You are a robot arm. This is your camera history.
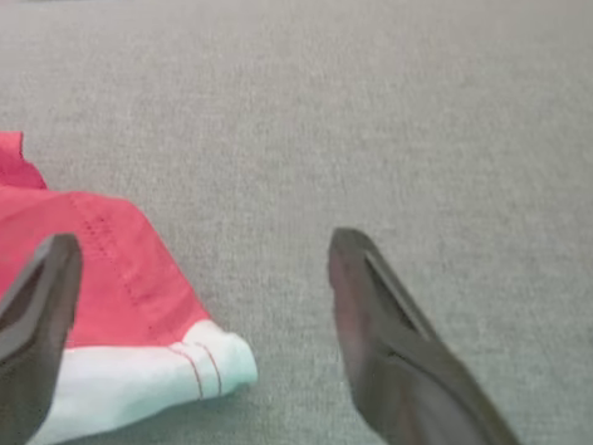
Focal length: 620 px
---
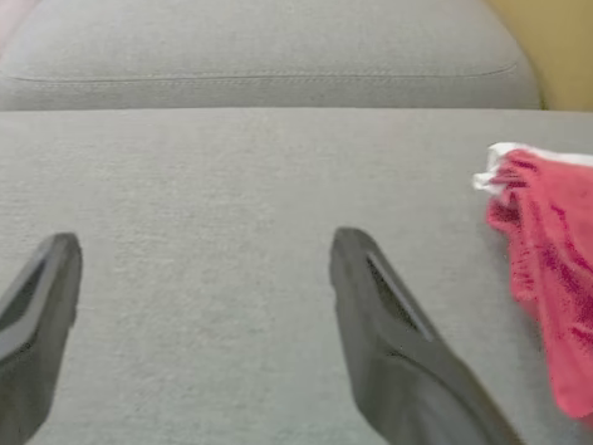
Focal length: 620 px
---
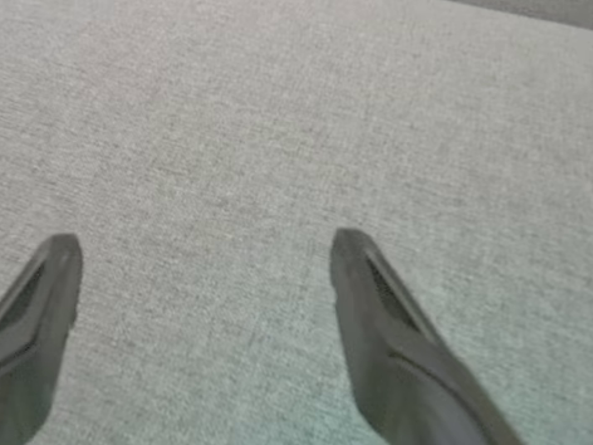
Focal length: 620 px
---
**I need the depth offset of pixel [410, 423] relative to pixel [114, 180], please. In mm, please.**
-94 mm

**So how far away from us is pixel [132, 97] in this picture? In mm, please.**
200 mm

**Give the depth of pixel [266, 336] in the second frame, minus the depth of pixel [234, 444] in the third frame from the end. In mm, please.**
83 mm

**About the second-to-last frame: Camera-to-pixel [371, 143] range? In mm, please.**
391 mm

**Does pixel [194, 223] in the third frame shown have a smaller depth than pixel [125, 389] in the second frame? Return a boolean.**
True

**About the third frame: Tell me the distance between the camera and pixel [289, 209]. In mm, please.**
175 mm

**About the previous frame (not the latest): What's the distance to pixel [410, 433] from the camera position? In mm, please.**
79 mm

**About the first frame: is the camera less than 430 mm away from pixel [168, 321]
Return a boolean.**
True

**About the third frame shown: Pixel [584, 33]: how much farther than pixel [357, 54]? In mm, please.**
48 mm

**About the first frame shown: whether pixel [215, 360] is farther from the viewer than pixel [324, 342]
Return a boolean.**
False

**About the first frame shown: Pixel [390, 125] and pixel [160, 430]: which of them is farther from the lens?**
Pixel [390, 125]

